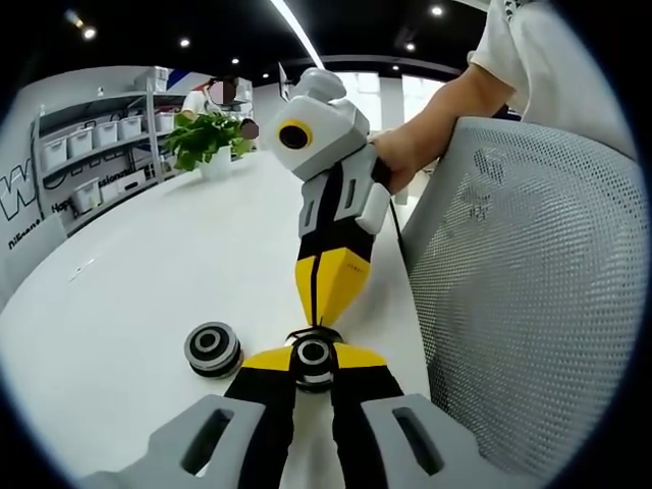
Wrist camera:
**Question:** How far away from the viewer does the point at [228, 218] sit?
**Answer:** Around 373mm.

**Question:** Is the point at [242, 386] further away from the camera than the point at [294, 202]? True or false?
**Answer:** False.

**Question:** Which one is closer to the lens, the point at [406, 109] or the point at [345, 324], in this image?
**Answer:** The point at [345, 324].

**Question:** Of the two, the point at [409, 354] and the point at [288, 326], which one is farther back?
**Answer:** The point at [288, 326].

